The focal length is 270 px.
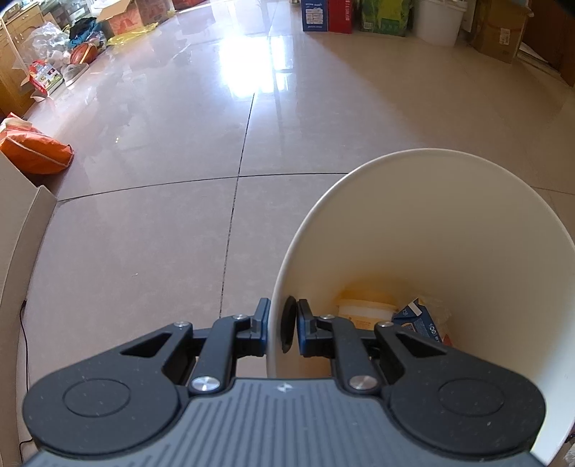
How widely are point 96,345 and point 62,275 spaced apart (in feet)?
0.667

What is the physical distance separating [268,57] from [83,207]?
2.336ft

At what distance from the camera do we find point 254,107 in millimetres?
589

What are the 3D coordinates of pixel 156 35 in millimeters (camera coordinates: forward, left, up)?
(1105, 777, 1232)

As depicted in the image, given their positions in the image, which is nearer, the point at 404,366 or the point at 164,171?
the point at 404,366

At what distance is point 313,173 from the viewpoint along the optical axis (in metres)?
0.476

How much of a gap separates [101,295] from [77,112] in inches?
36.75

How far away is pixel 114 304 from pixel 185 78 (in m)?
0.728

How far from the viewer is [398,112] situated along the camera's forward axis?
0.546m

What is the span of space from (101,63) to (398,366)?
191.0cm

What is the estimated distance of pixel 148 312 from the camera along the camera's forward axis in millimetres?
388

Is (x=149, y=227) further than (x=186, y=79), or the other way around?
(x=186, y=79)

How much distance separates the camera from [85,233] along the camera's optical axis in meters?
0.480

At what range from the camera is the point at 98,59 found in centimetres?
114.3

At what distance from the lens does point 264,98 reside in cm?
60.2

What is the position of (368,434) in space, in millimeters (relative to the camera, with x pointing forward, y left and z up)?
(43, -18, -42)

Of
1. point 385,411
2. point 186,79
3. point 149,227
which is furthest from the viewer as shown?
point 186,79

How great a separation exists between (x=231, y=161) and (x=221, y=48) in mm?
669

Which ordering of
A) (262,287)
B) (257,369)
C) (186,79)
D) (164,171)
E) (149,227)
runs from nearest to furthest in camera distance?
(257,369)
(262,287)
(149,227)
(164,171)
(186,79)

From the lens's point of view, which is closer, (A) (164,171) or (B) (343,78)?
(A) (164,171)

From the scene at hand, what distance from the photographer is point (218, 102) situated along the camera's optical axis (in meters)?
0.620

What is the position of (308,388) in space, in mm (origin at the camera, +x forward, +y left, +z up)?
(61, -6, -38)

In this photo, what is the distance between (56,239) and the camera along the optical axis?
48.4cm
